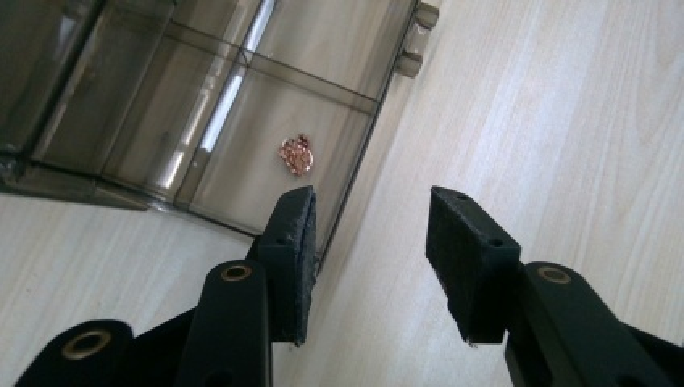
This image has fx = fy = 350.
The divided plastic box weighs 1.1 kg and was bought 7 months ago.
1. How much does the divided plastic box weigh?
1.1 kg
2. What's the range from the camera to the point at (476, 199), in mm?
169
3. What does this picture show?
It shows a black gripper above a pale wood-grain surface, next to a see-through smoky box holding a small copper-coloured item.
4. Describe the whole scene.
A smoky, see-through plastic box with dividers sits on a pale wood-grain surface. A small copper-coloured piece that looks like jewellery lies in one of its compartments. Two black gripper jaws reach in from the bottom of the view.
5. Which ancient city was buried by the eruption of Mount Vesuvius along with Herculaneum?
Pompeii
